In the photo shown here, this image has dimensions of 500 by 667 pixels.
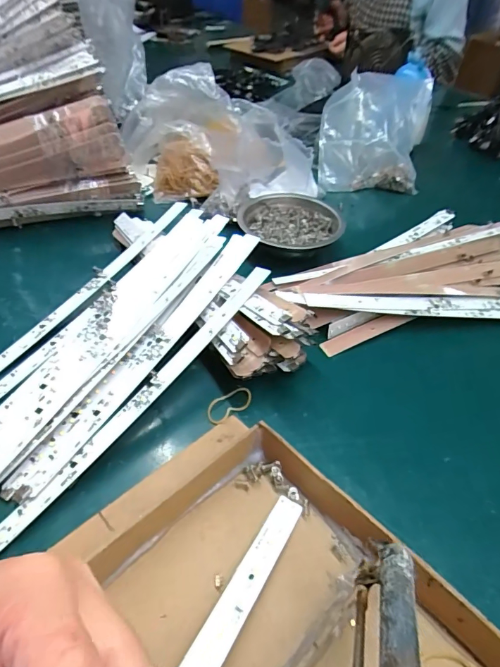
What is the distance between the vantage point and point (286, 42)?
44.23 inches

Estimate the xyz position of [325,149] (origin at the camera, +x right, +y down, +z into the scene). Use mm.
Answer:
(118, -286, 656)

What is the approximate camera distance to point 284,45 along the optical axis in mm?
1121

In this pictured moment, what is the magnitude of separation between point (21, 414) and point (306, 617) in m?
0.236

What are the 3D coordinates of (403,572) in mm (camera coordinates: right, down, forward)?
(62, 96, 169)

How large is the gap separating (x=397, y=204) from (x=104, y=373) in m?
0.547

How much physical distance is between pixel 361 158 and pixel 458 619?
587 mm

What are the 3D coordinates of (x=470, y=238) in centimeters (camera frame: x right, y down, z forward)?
(25.2, -10.8, 48.1)

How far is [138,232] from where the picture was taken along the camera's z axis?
0.485m

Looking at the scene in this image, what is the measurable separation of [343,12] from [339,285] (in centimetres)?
112.2

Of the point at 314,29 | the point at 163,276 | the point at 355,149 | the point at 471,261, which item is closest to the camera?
the point at 163,276

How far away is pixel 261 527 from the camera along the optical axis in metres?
0.273

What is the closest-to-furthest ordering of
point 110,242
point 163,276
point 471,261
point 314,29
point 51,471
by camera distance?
point 51,471
point 163,276
point 471,261
point 110,242
point 314,29

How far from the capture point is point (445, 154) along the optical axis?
783mm

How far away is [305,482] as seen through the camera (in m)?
0.285

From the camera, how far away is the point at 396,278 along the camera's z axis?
44.2 cm

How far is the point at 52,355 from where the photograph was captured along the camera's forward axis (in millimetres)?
368

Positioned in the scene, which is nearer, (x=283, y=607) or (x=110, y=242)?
(x=283, y=607)

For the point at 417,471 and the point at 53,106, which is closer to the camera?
the point at 417,471

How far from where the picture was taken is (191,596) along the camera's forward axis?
24.7 cm

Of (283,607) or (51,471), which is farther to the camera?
(51,471)

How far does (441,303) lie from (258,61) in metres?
0.947

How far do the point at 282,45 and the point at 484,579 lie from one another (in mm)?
1254
